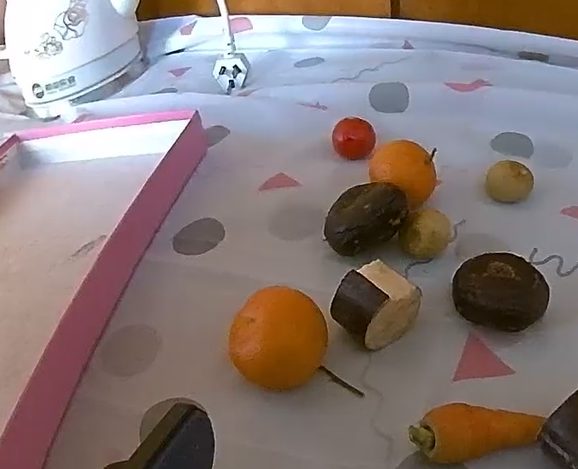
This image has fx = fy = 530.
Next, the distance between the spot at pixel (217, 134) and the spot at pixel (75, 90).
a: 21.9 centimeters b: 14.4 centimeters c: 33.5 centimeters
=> a: 21.9 centimeters
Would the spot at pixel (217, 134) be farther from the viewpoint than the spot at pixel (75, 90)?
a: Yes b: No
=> b: No
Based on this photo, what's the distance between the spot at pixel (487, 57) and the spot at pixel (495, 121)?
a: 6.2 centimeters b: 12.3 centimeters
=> b: 12.3 centimeters
